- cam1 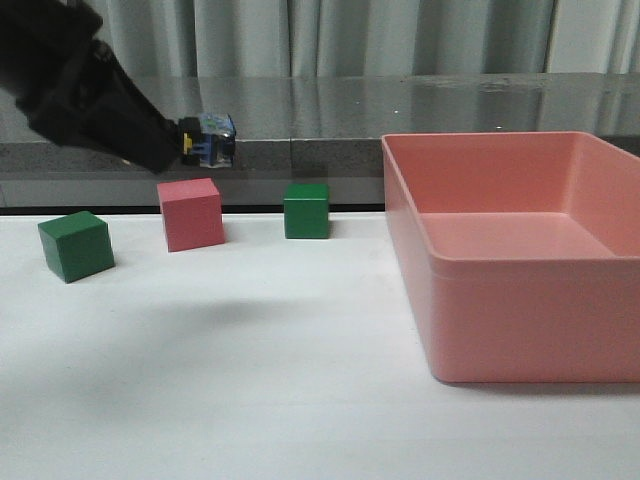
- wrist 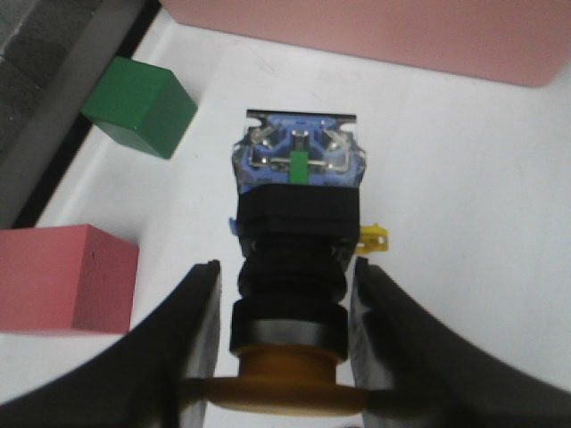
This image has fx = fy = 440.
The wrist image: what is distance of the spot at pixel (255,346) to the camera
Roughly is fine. 10 cm
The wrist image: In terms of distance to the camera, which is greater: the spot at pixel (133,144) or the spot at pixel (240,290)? The spot at pixel (133,144)
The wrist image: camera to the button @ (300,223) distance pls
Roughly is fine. 11 cm
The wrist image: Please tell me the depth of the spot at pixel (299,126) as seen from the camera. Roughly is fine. 13 cm
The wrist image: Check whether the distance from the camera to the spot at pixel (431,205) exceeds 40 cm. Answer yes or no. No
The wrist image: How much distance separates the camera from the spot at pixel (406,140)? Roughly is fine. 30 cm
